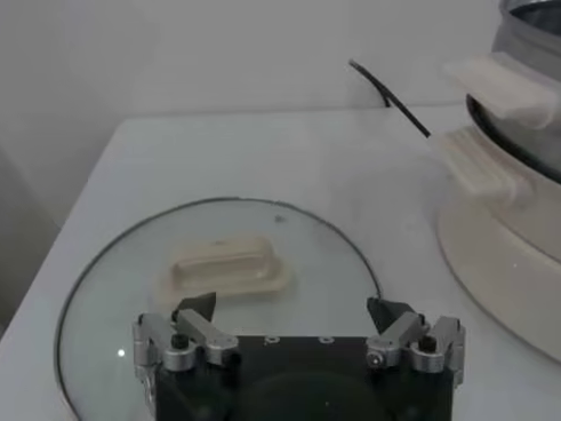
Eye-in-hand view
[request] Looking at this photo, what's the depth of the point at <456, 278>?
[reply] 35.9 cm
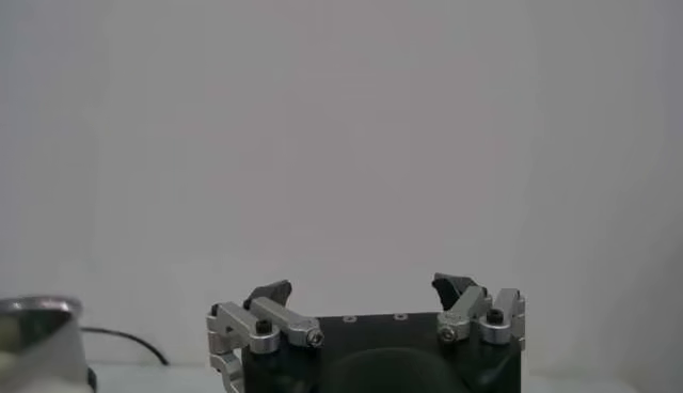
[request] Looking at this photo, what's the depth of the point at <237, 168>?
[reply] 54.0 cm
